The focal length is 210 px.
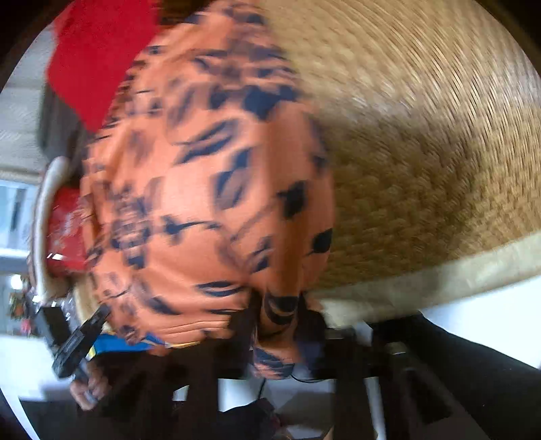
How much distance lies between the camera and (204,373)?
0.05 meters

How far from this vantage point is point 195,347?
6.6 cm

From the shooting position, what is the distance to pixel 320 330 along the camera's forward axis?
0.08 meters

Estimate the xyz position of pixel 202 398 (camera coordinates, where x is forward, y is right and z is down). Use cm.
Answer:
(4.4, -2.0, 4.5)

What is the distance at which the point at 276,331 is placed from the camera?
9.4 centimetres

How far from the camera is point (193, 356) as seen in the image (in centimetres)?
6.2

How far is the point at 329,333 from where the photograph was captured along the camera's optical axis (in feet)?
0.24

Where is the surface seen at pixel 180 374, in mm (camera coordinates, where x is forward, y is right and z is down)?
(58, -33, 48)

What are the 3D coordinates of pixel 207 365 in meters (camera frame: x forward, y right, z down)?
(0.058, -0.022, 0.042)

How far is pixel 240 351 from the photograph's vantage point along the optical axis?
6.9 cm

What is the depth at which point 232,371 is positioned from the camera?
0.06 meters

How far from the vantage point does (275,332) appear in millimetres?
95
